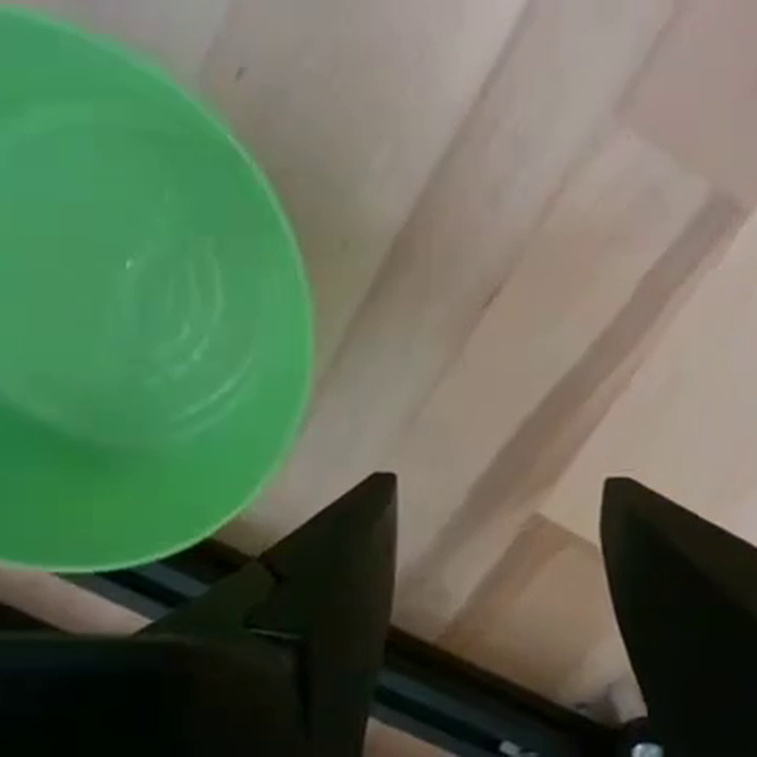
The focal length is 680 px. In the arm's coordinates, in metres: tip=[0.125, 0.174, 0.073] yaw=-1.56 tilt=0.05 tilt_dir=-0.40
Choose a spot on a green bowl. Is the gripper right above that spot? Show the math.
Green bowl: at (32, 297)
Spot straight below the gripper: (465, 361)
Offset right in the image: about -0.117 m
Offset up in the image: about 0.020 m
Image right, in the arm's axes = (cos(yaw), sin(yaw)) = (cos(-1.56), sin(-1.56)) = (0.011, -1.000)
Image up, in the arm's axes = (-sin(yaw), cos(yaw)) = (1.000, 0.011)
Move = offset right * image right + offset up * image up = -0.117 * (0.011, -1.000) + 0.020 * (1.000, 0.011) = (0.019, 0.117) m
Goal = tip + move = (0.125, 0.174) + (0.019, 0.117) = (0.144, 0.291) m
Length of the move = sqrt(0.019^2 + 0.117^2) = 0.119 m
Lined up (within 0.02 m)? 0.119 >= 0.02, so no
